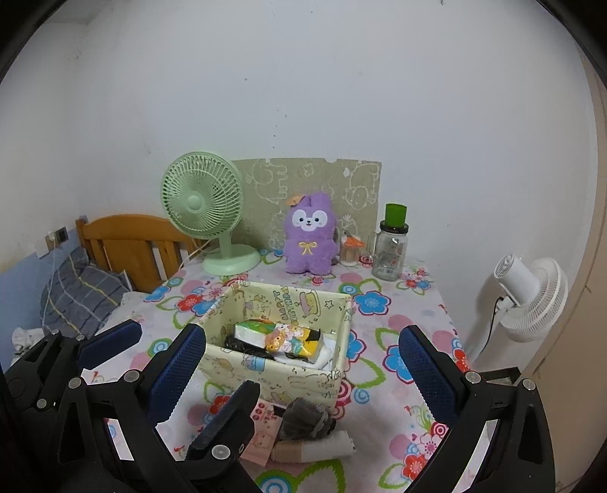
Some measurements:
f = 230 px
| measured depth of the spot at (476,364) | 848 mm |
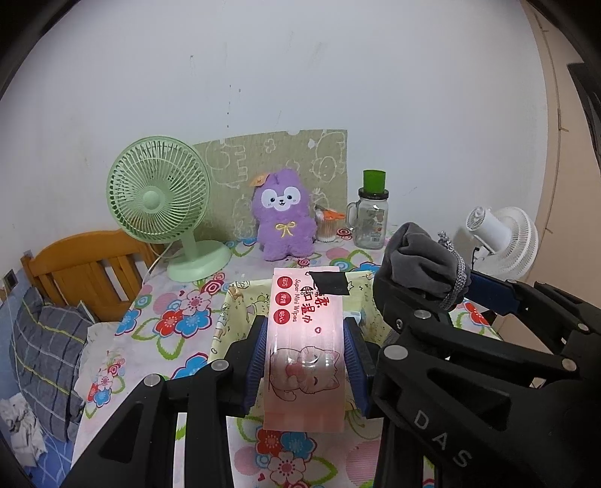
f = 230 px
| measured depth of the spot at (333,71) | 429 mm |
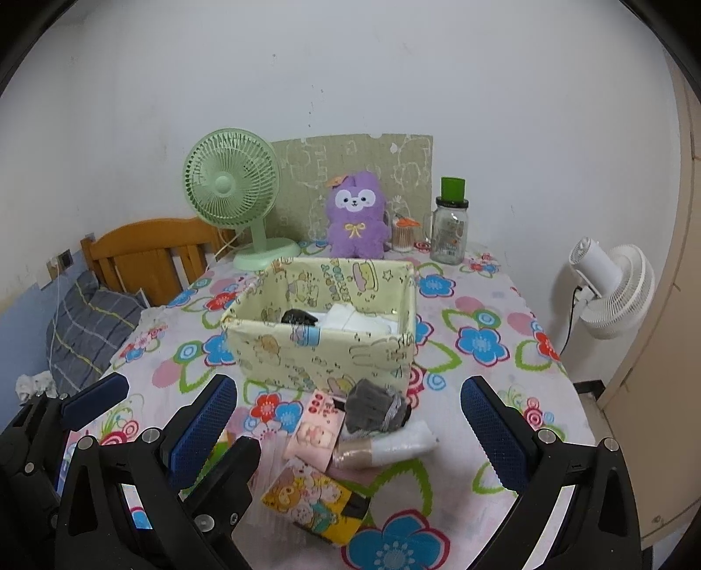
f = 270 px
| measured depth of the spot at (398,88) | 486 mm |
